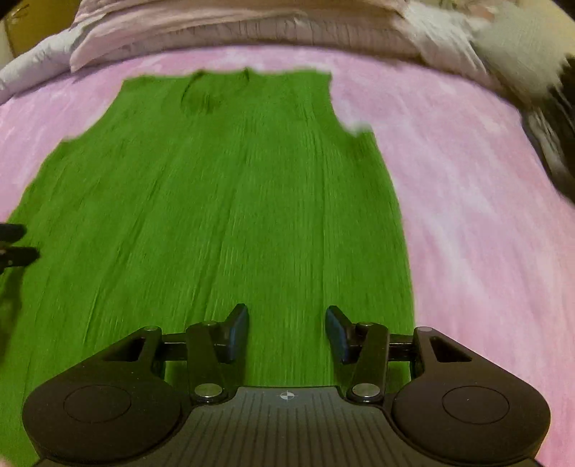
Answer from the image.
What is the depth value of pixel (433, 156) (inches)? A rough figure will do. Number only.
11
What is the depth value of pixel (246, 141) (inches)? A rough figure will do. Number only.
10
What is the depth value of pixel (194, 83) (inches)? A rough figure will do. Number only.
13
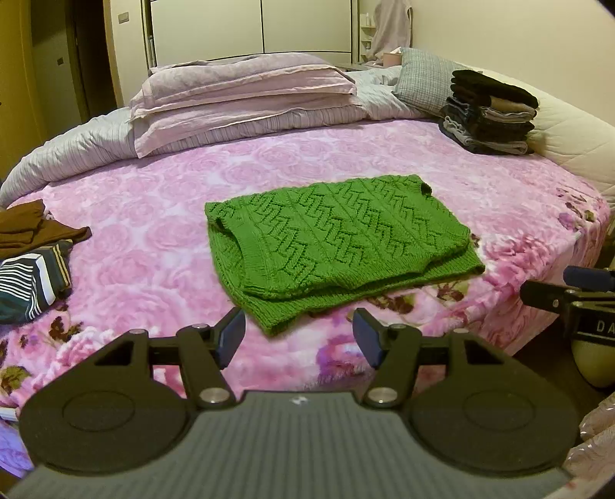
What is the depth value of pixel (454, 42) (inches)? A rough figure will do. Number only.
47
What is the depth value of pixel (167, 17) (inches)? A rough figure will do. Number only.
58
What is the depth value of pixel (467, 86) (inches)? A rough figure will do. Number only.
28
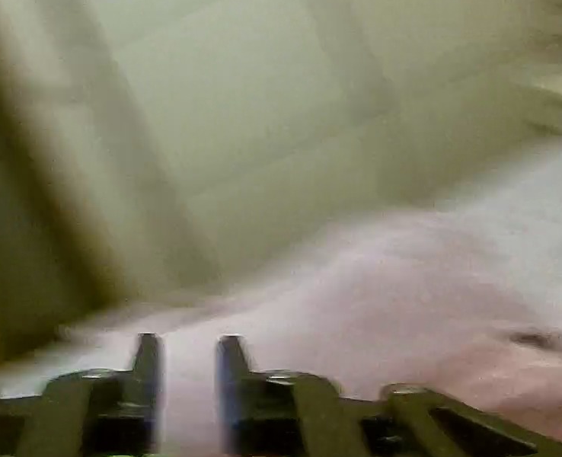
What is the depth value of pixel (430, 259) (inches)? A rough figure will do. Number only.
33
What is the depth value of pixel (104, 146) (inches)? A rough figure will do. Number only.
80
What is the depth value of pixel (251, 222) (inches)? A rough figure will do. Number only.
85
